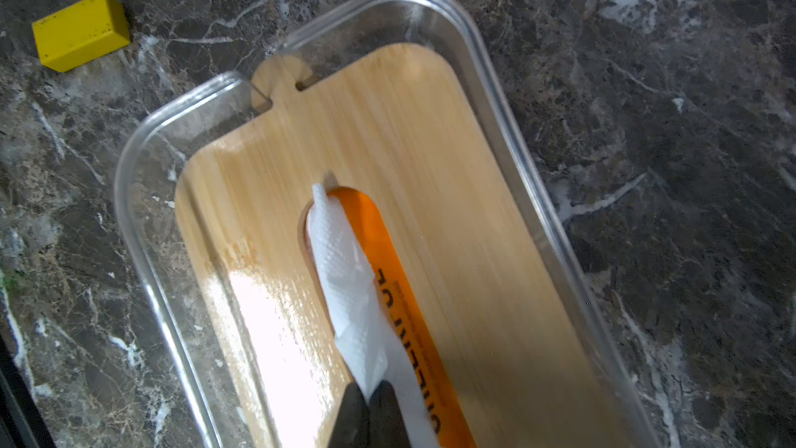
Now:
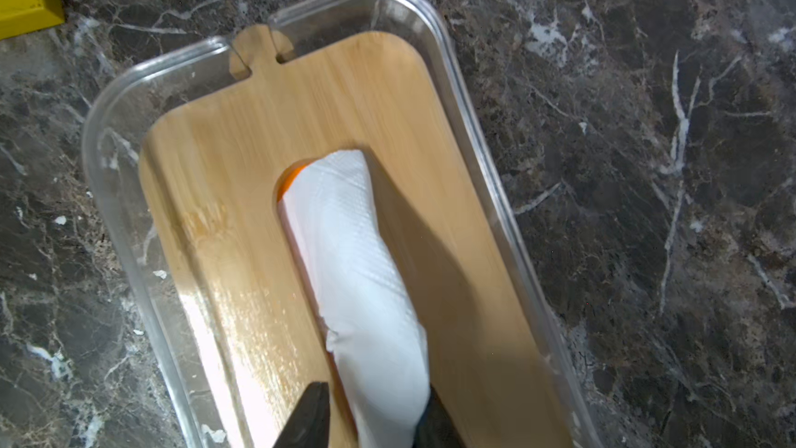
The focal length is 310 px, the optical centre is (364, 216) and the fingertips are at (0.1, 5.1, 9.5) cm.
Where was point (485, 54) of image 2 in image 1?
[549, 28]
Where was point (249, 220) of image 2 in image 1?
[275, 254]
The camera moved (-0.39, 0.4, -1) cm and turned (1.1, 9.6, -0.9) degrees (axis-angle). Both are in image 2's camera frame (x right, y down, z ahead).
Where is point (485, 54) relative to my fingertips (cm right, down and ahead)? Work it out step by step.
Match in image 1: (549, 28)
Lens distortion: small
Corrected for the turn = (549, 28) rotated by (-1.1, -9.6, 0.9) degrees = (485, 53)
Parallax in y = 53 - 54 = -1 px, too small to triangulate
Depth by eye: about 21.1 cm
Right of the camera: about 8.3 cm
Down from the camera: about -10.3 cm
Offset = (right, down, depth) - fingertips = (8.3, -10.3, 21.1) - (0.1, 5.1, 9.5) = (8.2, -15.4, 11.6) cm
Would the fingertips close on that exact spot? no
